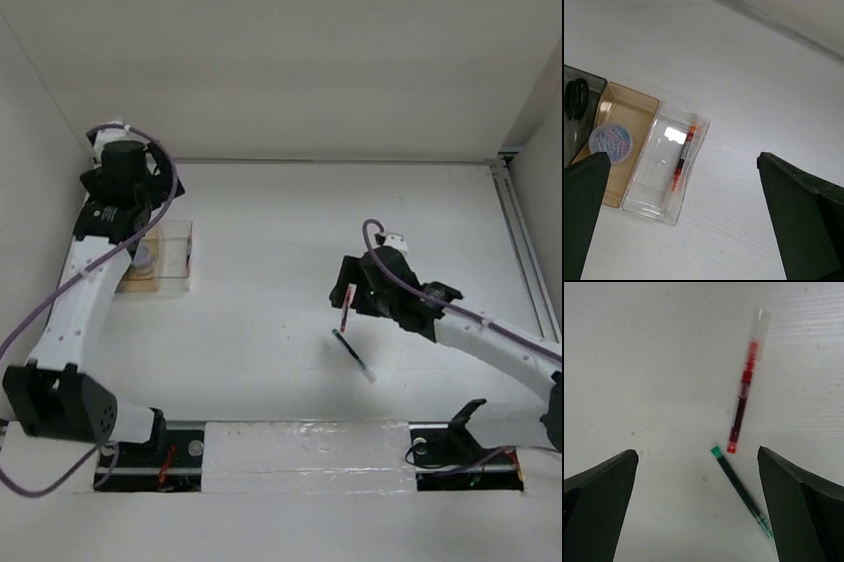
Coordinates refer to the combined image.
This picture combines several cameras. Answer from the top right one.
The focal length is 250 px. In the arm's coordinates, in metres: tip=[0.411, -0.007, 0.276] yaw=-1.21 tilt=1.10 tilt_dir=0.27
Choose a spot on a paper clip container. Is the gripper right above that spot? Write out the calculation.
Paper clip container: at (613, 142)
Where the gripper would land: (660, 172)
Gap right in the picture ≈ -0.070 m
Gap up in the picture ≈ 0.040 m
Picture right, in the arm's axes = (cos(yaw), sin(yaw)) = (cos(-1.21), sin(-1.21)) = (0.353, -0.936)
Picture up, in the arm's axes = (-sin(yaw), cos(yaw)) = (0.936, 0.353)
Move = gap right · picture right + gap up · picture up = -0.070 · (0.353, -0.936) + 0.040 · (0.936, 0.353) = (0.013, 0.080) m
New position = tip + move = (0.411, -0.007) + (0.013, 0.080) = (0.424, 0.073) m
Distance to move = √(0.013² + 0.080²) = 0.081 m
Lined up (within 0.02 m)? 0.081 ≥ 0.02, so no
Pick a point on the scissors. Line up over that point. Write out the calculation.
Scissors: at (577, 98)
Where the gripper would land: (660, 172)
Gap right in the picture ≈ -0.127 m
Gap up in the picture ≈ 0.107 m
Picture right, in the arm's axes = (cos(yaw), sin(yaw)) = (cos(-1.21), sin(-1.21)) = (0.353, -0.936)
Picture up, in the arm's axes = (-sin(yaw), cos(yaw)) = (0.936, 0.353)
Move = gap right · picture right + gap up · picture up = -0.127 · (0.353, -0.936) + 0.107 · (0.936, 0.353) = (0.055, 0.157) m
New position = tip + move = (0.411, -0.007) + (0.055, 0.157) = (0.466, 0.150) m
Distance to move = √(0.055² + 0.157²) = 0.166 m
Lined up before moving (within 0.02 m)? 0.166 ≥ 0.02, so no
